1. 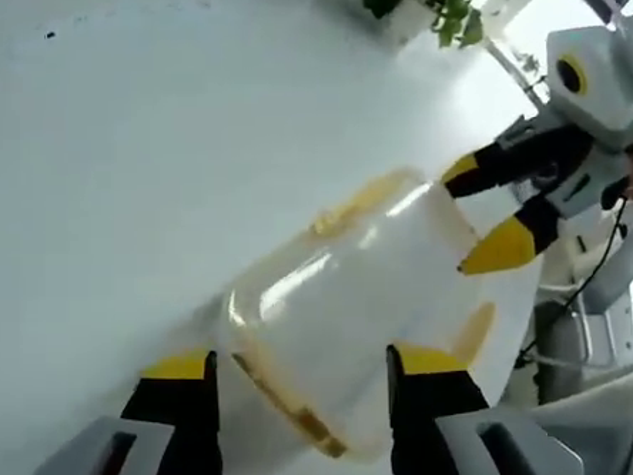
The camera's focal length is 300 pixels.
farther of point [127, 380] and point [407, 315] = point [407, 315]
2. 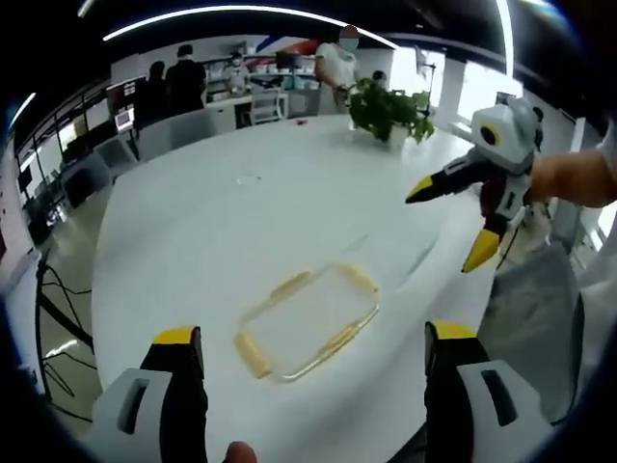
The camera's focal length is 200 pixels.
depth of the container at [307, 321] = 25.1 centimeters
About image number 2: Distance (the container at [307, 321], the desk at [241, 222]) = 23.9 centimeters
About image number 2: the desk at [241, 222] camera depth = 39.2 centimeters
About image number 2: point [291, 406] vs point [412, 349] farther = point [412, 349]
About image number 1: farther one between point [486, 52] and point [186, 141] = point [486, 52]
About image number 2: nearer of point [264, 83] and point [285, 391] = point [285, 391]
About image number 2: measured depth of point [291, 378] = 19.3 centimeters
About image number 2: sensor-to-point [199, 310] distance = 24.8 centimeters
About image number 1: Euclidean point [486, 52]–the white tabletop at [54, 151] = 178.1 centimeters
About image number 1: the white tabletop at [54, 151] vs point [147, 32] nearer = the white tabletop at [54, 151]
